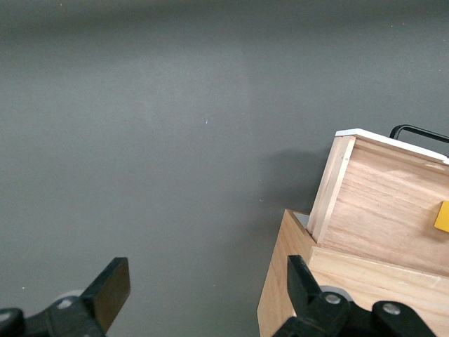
how far r the fingers from the black bar handle
No need to be exact. Write numbers in words. Answer: Forty-two centimetres
